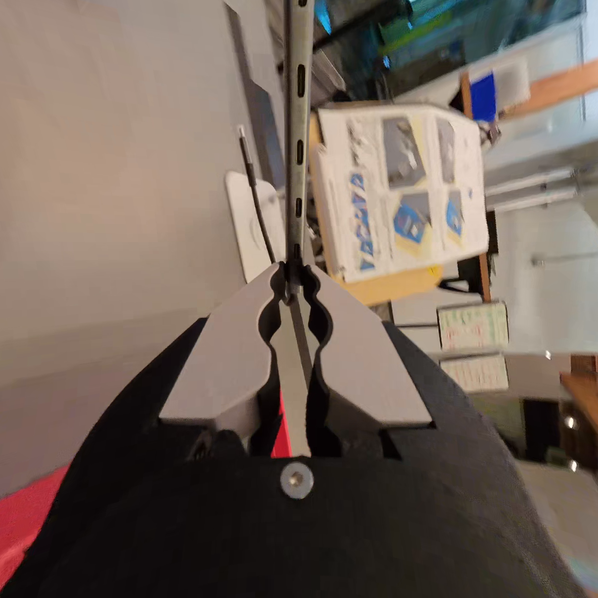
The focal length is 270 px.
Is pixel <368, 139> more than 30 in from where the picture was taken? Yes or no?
no
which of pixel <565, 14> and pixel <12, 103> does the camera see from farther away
pixel <565, 14>
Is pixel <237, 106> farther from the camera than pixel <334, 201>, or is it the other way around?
pixel <237, 106>
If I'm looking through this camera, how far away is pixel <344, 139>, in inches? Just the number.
17.5
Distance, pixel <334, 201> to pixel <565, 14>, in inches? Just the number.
194.6
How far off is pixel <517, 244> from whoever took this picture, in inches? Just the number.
149.4
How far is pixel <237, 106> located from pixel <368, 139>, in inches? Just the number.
10.8
